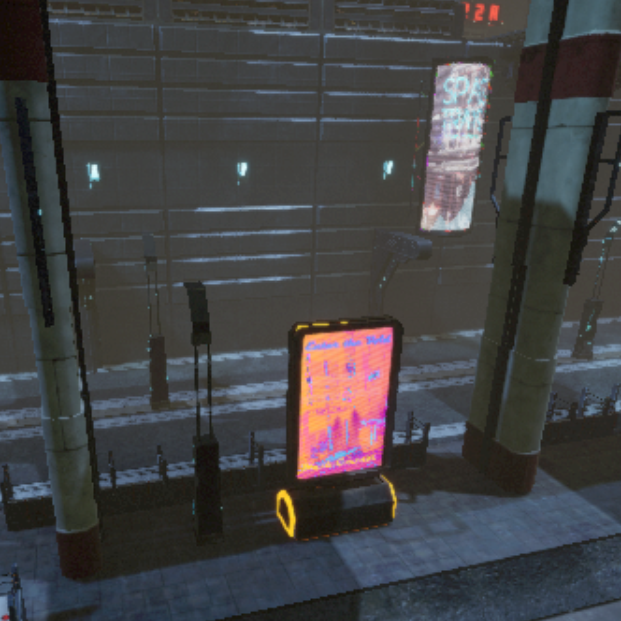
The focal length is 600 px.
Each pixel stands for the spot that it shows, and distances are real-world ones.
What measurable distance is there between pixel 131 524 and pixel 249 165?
14859mm

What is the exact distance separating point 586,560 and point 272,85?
724 inches

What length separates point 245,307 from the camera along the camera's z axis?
24937mm

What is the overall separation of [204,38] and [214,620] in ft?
62.1

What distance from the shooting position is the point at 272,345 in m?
25.8

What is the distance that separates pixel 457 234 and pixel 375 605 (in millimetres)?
17560

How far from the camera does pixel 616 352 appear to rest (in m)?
26.8

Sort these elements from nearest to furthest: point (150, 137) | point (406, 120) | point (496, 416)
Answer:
point (496, 416) < point (150, 137) < point (406, 120)

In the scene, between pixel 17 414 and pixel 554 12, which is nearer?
pixel 554 12

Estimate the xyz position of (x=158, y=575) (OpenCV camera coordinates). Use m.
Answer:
(-3.16, 5.48, 11.51)

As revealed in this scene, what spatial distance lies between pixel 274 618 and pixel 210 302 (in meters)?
15.1

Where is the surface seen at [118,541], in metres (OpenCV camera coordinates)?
(-4.31, 5.19, 12.49)

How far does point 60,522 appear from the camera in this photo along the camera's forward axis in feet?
35.5

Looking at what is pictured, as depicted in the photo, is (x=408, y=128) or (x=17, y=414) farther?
(x=408, y=128)

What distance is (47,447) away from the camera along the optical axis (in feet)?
34.1

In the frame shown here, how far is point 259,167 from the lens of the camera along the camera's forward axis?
2376 cm

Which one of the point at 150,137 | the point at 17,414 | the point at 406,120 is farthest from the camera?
the point at 406,120

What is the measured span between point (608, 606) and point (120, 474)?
11.7 m

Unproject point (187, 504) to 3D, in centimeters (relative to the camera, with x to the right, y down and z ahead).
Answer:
(-306, 482, 1407)

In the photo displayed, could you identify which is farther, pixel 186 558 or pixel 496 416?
pixel 496 416

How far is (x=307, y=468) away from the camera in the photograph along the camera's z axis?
15.2 m

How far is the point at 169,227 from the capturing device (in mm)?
22841

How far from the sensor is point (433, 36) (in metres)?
25.9
